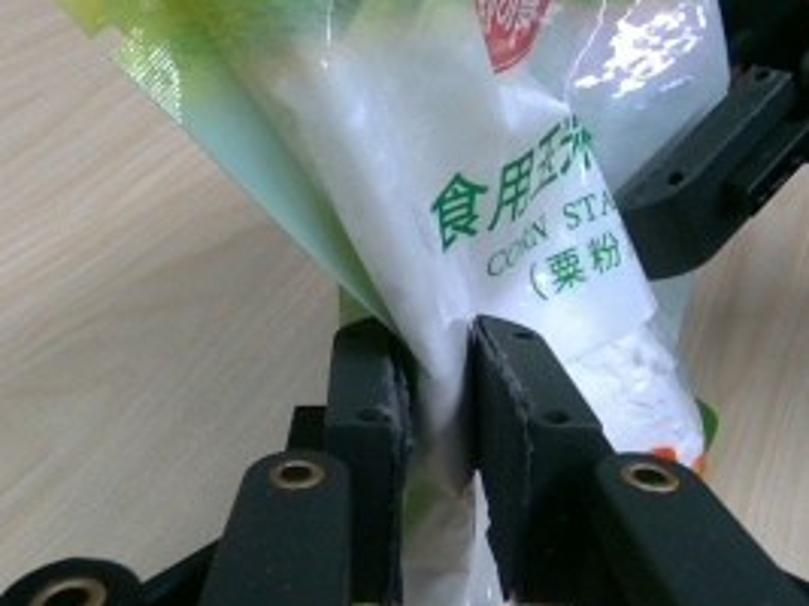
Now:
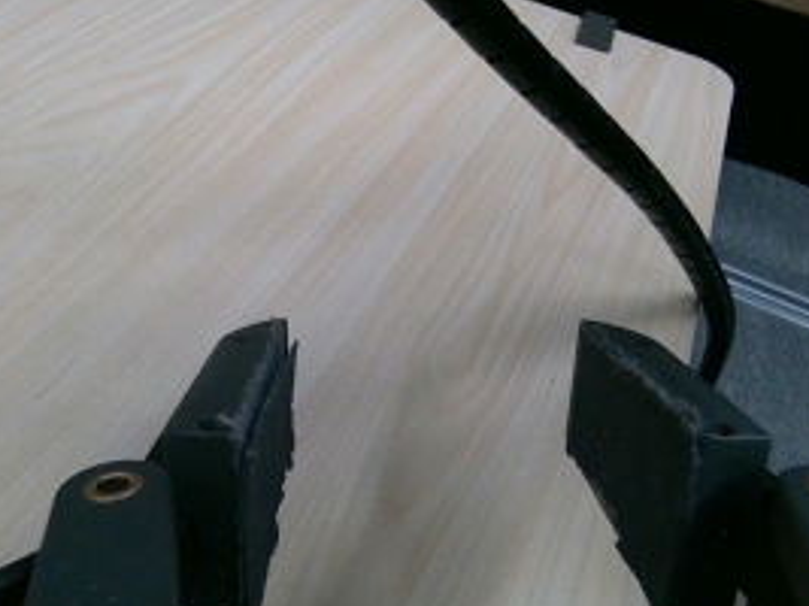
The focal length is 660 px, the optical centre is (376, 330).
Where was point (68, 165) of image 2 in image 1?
[170, 335]
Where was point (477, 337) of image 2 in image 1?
out of view
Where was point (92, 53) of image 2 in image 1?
[199, 178]
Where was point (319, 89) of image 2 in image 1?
hidden
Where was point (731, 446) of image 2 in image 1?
on the gripper
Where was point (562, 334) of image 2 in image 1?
out of view
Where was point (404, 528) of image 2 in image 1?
out of view
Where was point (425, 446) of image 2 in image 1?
out of view
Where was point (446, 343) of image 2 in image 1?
out of view
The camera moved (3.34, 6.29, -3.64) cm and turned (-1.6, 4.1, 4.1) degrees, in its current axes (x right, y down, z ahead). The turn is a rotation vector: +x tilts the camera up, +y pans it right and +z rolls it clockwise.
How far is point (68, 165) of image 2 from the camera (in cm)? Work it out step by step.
Match in image 1: (170, 335)
Lens distortion: small
Without the rotation = (170, 335) rotated by (1.6, -4.1, -4.1) degrees = (117, 333)
Shift in y = 333 − 165 = 168 px
Pixels from centre = 333 − 330 = 3 px
Depth = (focal length × move down − pixels from centre × move ahead) ÷ shift = (660 × 6.29 − 3 × (-3.64)) ÷ 168 = (4151.4 − (-10.92)) ÷ 168 = 4162.32 ÷ 168 = 24.8 cm
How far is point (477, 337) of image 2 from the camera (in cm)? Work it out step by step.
Match in image 1: out of view, so can't triangulate
Depth by eye ≈ 21.8 cm
